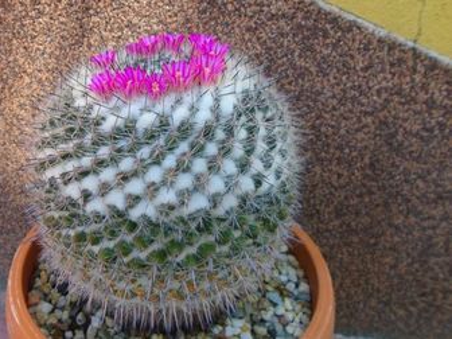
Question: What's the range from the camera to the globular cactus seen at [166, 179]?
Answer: 398 millimetres

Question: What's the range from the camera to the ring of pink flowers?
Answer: 404 millimetres

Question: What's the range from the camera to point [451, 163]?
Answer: 522 millimetres

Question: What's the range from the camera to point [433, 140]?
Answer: 519 millimetres

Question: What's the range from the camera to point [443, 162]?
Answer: 523 millimetres

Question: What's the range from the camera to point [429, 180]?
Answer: 531 millimetres

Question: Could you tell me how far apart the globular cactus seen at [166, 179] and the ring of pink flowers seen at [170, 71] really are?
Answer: 43 millimetres

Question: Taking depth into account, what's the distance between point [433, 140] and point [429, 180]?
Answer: 24 millimetres

